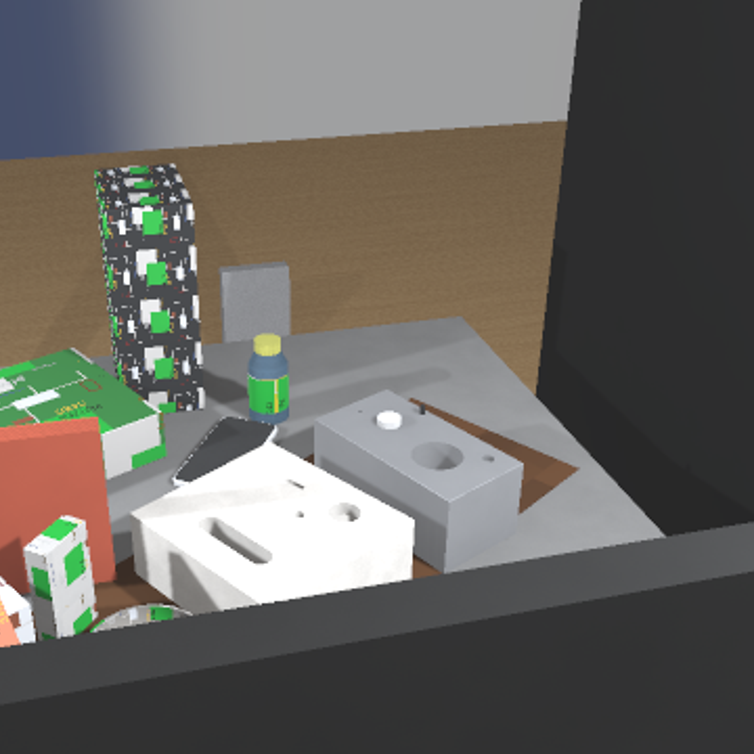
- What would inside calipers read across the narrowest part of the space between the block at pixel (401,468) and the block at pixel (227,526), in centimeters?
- around 2.9 cm
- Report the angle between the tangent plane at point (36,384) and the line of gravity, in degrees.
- around 90°
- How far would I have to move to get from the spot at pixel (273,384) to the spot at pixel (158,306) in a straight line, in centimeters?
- around 15.3 cm
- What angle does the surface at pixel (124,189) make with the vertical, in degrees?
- around 90°
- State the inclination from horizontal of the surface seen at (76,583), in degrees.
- around 90°
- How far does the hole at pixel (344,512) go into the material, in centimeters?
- around 1.3 cm
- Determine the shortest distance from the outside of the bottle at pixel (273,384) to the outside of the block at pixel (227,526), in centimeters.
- around 14.5 cm
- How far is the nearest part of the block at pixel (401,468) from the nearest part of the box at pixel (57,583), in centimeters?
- around 27.2 cm
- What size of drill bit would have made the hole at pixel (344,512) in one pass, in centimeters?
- around 2.9 cm
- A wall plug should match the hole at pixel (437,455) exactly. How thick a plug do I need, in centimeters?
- around 4.9 cm
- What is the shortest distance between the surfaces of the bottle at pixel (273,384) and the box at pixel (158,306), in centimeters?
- around 5.4 cm
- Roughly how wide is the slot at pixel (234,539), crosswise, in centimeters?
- around 2.1 cm
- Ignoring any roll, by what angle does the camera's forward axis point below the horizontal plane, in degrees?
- around 28°
